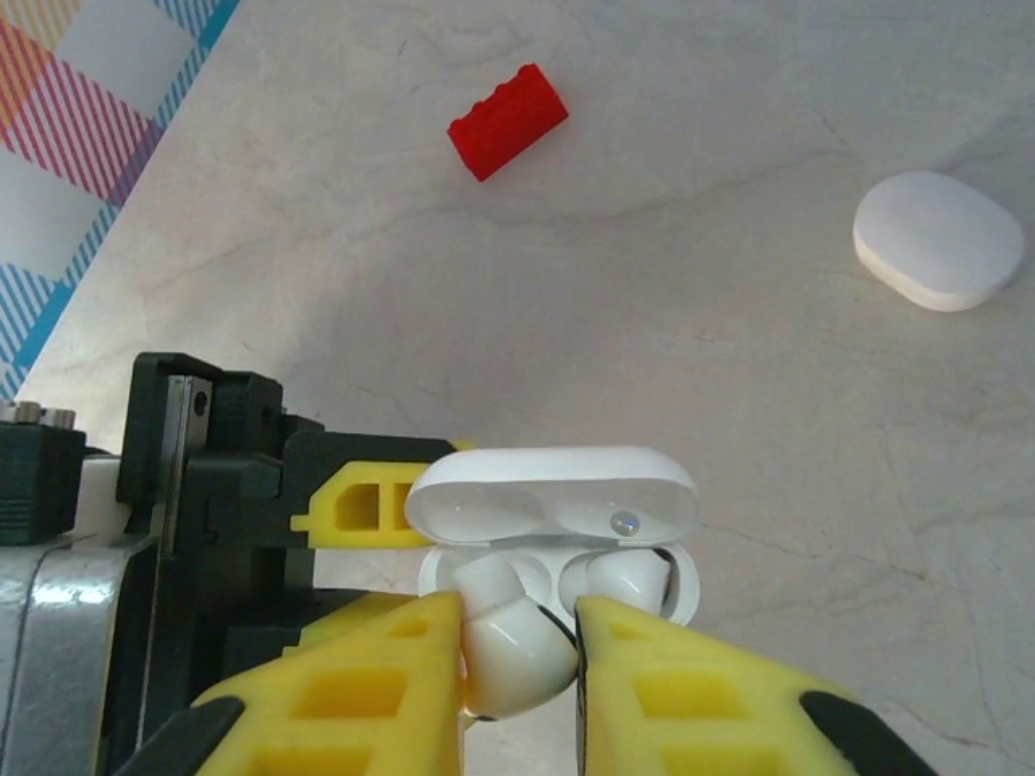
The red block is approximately 0.034 m in width.
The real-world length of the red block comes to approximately 0.062 m.
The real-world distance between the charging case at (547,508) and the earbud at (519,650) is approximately 0.043 m.
